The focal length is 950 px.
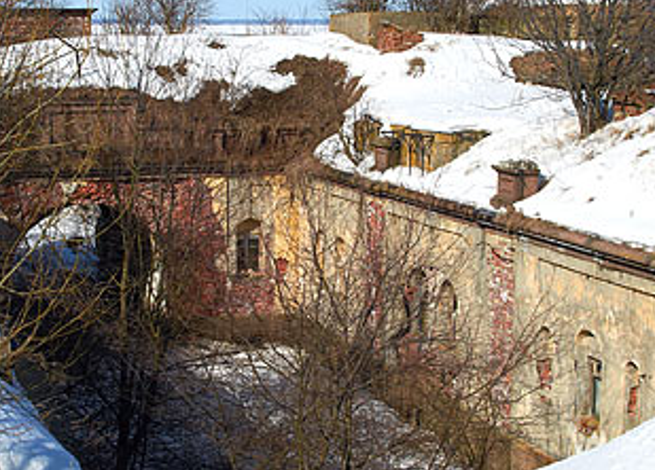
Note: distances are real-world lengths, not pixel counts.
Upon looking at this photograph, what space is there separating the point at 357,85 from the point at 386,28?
308cm

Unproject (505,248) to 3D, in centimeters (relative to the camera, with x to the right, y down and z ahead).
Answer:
(277, 21, 1473)

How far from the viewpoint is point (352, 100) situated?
1000 inches

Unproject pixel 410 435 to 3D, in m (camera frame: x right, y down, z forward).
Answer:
(1.07, 2.58, 12.39)

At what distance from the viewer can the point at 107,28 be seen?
23.6m

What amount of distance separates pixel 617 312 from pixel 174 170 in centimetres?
1074

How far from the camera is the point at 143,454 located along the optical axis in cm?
1503

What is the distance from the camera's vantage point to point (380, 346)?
1293 centimetres

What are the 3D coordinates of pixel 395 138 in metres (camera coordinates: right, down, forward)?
(1.42, -2.02, 19.71)

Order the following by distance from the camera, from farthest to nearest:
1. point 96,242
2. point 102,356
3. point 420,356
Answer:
point 96,242
point 102,356
point 420,356

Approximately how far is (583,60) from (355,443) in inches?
349

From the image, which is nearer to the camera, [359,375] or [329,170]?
[359,375]

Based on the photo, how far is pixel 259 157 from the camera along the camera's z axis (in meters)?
22.8

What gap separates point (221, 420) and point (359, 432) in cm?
200

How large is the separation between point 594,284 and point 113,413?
353 inches

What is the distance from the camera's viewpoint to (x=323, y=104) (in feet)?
83.3

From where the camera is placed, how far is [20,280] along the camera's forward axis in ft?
52.4

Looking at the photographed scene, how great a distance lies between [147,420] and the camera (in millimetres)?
15542

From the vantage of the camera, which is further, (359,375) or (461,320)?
(461,320)

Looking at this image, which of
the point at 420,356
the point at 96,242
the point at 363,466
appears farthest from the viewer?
the point at 96,242

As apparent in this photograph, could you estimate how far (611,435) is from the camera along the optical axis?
12885mm

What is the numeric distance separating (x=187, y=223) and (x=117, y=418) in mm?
5365

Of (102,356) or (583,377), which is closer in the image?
(583,377)
